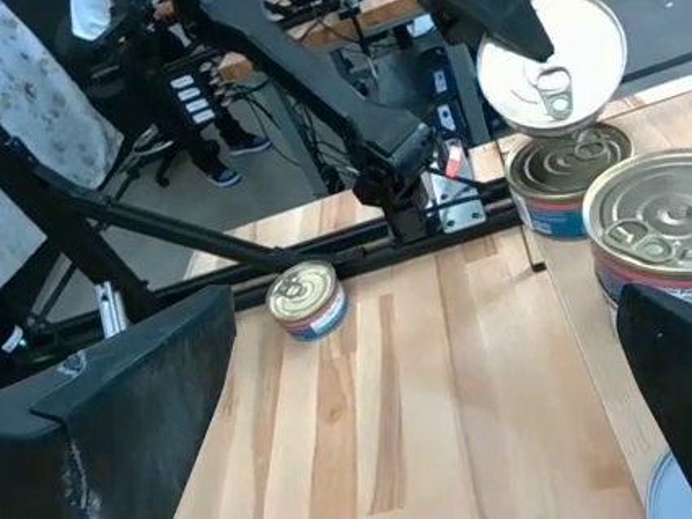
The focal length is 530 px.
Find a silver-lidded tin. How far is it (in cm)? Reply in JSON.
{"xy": [305, 292], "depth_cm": 59.1}
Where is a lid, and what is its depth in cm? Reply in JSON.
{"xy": [551, 95], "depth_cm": 32.1}
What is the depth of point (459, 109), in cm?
190.6
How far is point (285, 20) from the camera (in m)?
1.54
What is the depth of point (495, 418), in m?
0.44
